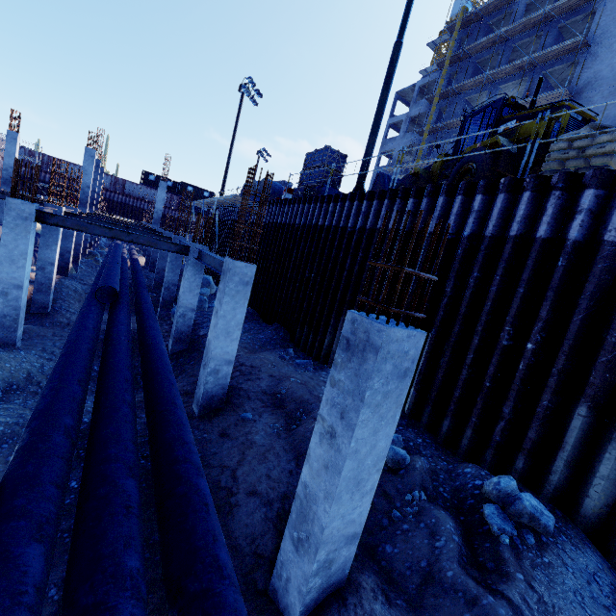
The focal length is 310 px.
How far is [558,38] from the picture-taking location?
29.4m

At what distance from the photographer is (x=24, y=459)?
12.5ft

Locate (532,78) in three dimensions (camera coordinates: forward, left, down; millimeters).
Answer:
(29156, -21275, -21731)

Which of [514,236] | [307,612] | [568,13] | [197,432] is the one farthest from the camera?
[568,13]

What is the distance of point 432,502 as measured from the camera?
491cm

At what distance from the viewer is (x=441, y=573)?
3.85 metres

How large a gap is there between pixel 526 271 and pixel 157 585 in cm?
789

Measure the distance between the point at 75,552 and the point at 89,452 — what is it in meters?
1.55

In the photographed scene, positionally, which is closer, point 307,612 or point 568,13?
point 307,612

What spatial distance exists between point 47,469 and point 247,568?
9.55 ft

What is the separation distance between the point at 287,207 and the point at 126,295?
27.2 feet

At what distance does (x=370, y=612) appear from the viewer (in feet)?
11.4

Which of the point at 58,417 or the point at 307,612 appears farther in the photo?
the point at 58,417

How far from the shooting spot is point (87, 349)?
23.5ft

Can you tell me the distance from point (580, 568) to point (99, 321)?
1173cm

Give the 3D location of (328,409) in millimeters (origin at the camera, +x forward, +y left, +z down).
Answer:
(3436, -231, 1133)

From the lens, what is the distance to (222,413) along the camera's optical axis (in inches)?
298

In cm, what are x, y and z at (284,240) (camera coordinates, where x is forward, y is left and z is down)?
(1508, 115, -332)

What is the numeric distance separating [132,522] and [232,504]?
6.85 feet

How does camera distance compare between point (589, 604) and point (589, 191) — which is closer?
point (589, 604)

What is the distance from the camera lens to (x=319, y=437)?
3.51 m

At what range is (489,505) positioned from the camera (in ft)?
15.2

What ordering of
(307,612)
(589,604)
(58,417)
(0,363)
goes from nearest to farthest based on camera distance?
1. (307,612)
2. (589,604)
3. (58,417)
4. (0,363)
